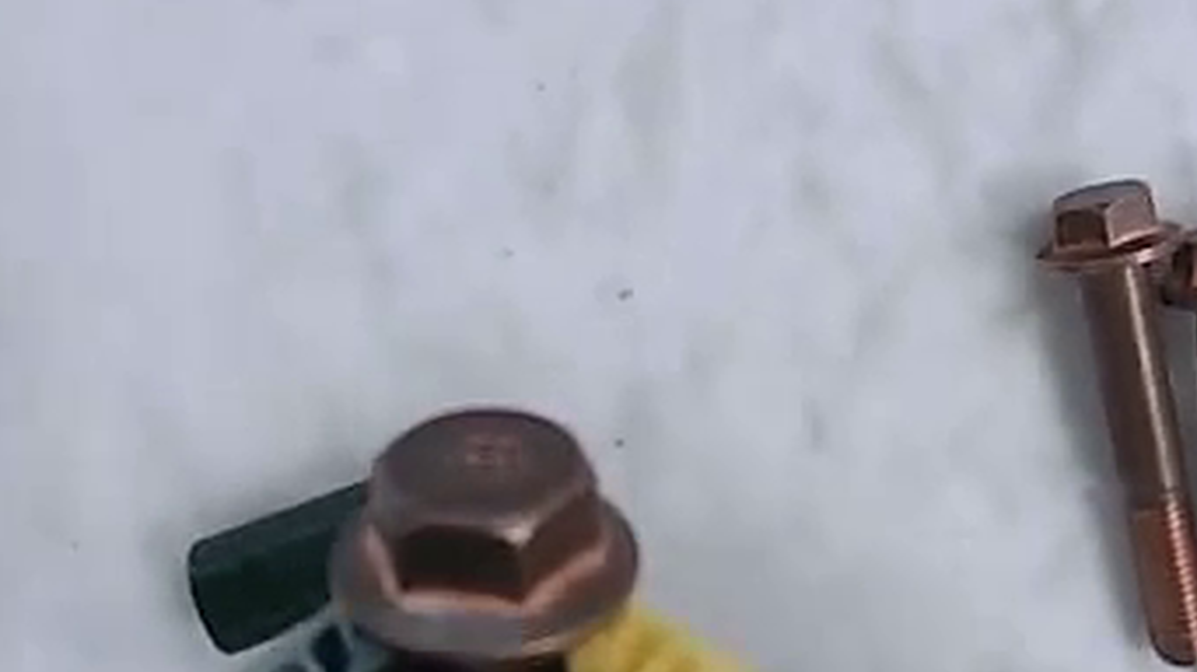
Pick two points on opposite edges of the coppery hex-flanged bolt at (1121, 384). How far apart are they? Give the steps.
Actual size ≈ 6.6 cm
Endpoints: (1104, 185), (1142, 610)
Apparent size = √((1142 − 1104)² + (610 − 185)²) = 427 px
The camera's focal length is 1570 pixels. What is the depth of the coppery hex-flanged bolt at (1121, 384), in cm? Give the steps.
Depth = focal length × actual size / apparent size = 1570 × 6.6 / 427 = 24.3 cm
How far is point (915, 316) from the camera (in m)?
0.24
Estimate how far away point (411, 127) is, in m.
0.23
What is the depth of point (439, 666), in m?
0.11
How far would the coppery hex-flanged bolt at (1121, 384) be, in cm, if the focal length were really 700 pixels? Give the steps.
Depth = focal length × actual size / apparent size = 700 × 6.6 / 427 = 10.8 cm
